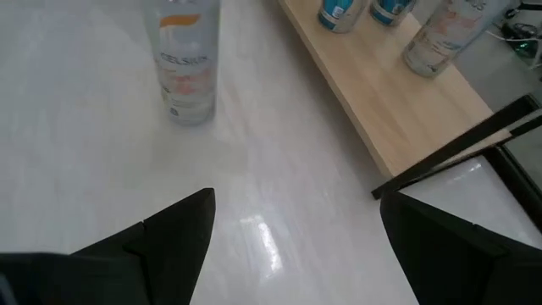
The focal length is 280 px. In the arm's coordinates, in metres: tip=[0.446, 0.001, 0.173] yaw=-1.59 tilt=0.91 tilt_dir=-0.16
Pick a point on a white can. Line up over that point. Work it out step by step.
White can: pixel (181, 20)
Where the gripper would land: (253, 267)
Gap right in the picture ~ -0.073 m
Gap up in the picture ~ 0.140 m
Picture right, in the arm's axes = (cos(yaw), sin(yaw)) = (cos(-1.59), sin(-1.59)) = (-0.019, -1.000)
Picture up, in the arm's axes = (-sin(yaw), cos(yaw)) = (1.000, -0.019)
Move = gap right * picture right + gap up * picture up = -0.073 * (-0.019, -1.000) + 0.140 * (1.000, -0.019) = (0.141, 0.070) m
New position = tip + move = (0.446, 0.001) + (0.141, 0.070) = (0.587, 0.071) m
Distance to move = sqrt(0.141**2 + 0.070**2) = 0.157 m
Lined up to begin with (within 0.02 m)? 0.157 >= 0.02, so no
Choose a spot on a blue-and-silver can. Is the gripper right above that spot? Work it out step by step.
Blue-and-silver can: pixel (332, 15)
Where the gripper would land: (253, 267)
Gap right in the picture ~ 0.078 m
Gap up in the picture ~ 0.285 m
Picture right, in the arm's axes = (cos(yaw), sin(yaw)) = (cos(-1.59), sin(-1.59)) = (-0.019, -1.000)
Picture up, in the arm's axes = (-sin(yaw), cos(yaw)) = (1.000, -0.019)
Move = gap right * picture right + gap up * picture up = 0.078 * (-0.019, -1.000) + 0.285 * (1.000, -0.019) = (0.284, -0.083) m
New position = tip + move = (0.446, 0.001) + (0.284, -0.083) = (0.730, -0.082) m
Distance to move = sqrt(0.284**2 + (-0.083)**2) = 0.296 m
Lined up (within 0.02 m)? 0.296 >= 0.02, so no
